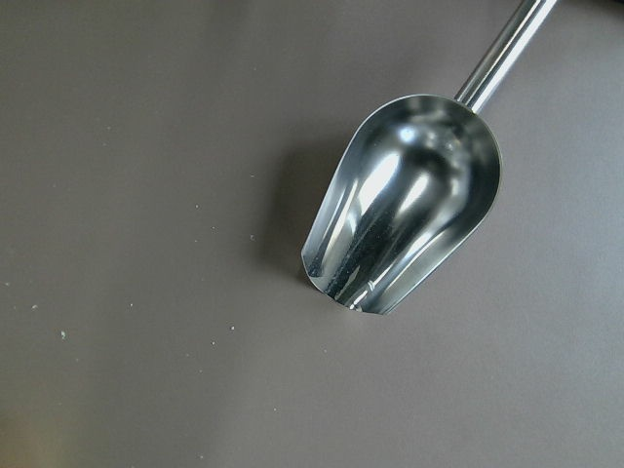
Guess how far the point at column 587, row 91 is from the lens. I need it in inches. It's 13.3 inches away.
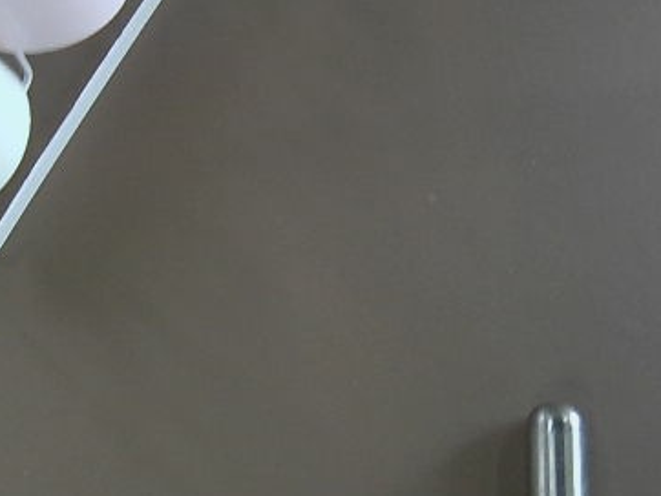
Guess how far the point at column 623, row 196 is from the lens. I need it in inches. It's 16.0 inches away.
